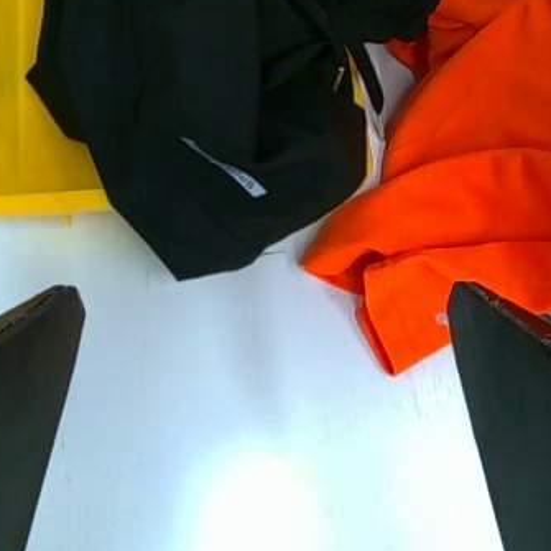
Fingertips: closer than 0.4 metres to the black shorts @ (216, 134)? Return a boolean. True
